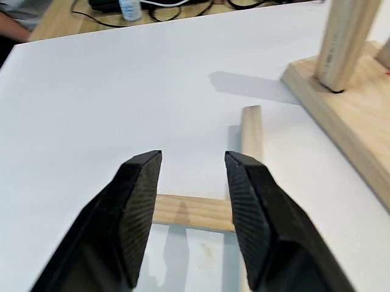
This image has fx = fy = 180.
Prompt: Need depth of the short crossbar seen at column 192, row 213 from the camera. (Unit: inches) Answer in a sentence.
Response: Measured from the camera, the short crossbar seen at column 192, row 213 is 6.7 inches away.

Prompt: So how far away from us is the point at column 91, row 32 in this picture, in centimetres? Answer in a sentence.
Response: Relative to the camera, the point at column 91, row 32 sits at a depth of 36.0 centimetres.

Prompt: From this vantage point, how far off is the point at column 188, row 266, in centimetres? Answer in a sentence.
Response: The point at column 188, row 266 appears at a camera distance of 16.0 centimetres.

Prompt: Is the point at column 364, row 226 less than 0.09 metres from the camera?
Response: no

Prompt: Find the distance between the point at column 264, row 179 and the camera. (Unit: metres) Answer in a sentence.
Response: The point at column 264, row 179 appears at a camera distance of 0.067 metres.

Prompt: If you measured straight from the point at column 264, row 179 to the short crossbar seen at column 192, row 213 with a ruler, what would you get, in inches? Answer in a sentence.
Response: The short crossbar seen at column 192, row 213 lies at a distance from the point at column 264, row 179 of about 4.6 inches.

